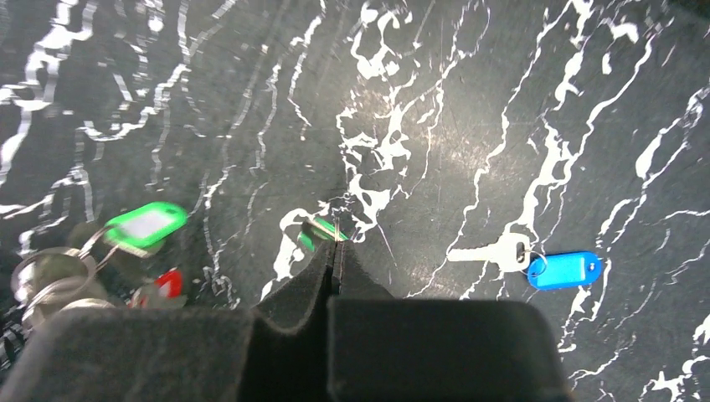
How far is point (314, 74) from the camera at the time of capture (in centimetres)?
22.4

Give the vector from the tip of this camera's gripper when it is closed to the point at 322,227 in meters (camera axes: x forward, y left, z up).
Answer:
(0.088, 0.014, 0.003)

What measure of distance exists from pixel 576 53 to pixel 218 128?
0.740ft

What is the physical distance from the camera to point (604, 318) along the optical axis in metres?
0.244

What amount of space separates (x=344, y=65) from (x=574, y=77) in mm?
141

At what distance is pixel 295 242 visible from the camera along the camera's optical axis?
0.241m

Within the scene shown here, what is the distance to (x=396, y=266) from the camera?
0.794ft

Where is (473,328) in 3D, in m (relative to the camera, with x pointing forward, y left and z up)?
(0.032, -0.010, -0.011)

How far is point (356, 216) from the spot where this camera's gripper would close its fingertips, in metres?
0.089

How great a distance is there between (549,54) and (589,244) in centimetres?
12.3

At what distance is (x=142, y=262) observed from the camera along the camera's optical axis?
0.247 meters

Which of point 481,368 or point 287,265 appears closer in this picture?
point 481,368

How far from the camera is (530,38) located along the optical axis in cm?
21.6

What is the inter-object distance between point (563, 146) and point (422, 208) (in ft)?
0.314

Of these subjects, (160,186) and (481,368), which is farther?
(160,186)

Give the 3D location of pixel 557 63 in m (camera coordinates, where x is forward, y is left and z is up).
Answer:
(0.218, -0.122, 0.086)

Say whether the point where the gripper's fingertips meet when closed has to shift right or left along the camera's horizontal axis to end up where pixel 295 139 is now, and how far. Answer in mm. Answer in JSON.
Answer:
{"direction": "left", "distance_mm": 30}

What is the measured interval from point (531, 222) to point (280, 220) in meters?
0.163

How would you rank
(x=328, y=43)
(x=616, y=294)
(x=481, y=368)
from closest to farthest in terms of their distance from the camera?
1. (x=481, y=368)
2. (x=328, y=43)
3. (x=616, y=294)

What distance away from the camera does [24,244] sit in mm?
248

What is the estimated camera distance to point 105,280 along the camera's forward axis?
0.250 meters

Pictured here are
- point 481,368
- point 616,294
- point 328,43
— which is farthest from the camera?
point 616,294

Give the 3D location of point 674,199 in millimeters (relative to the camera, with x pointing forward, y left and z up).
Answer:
(229, -204, 3)

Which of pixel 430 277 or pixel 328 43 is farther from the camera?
pixel 430 277

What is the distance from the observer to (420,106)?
0.225 m

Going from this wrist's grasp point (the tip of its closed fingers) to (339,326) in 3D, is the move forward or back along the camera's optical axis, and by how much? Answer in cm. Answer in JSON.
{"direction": "back", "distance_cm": 11.6}

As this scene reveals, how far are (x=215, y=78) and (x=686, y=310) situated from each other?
0.344 meters
